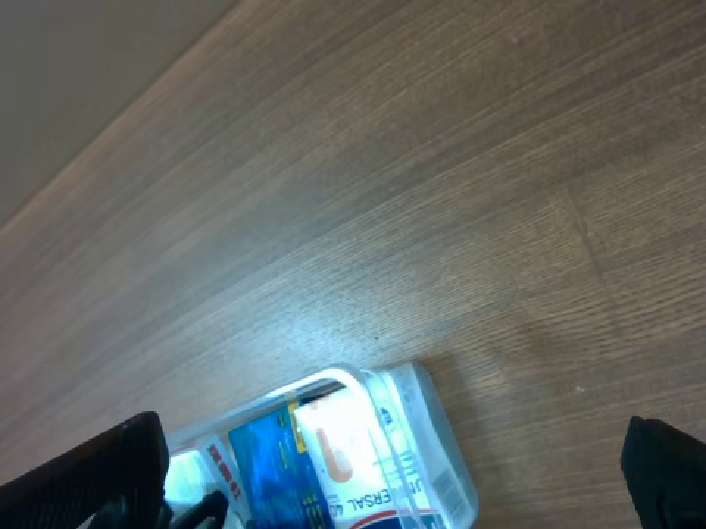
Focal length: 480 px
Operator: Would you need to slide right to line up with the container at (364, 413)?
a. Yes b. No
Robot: b.
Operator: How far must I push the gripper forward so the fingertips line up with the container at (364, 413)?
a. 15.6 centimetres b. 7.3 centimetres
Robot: a.
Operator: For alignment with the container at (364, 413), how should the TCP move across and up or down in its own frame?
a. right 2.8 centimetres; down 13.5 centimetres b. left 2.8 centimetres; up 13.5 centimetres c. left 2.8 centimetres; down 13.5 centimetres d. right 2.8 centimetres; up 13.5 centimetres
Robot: c.
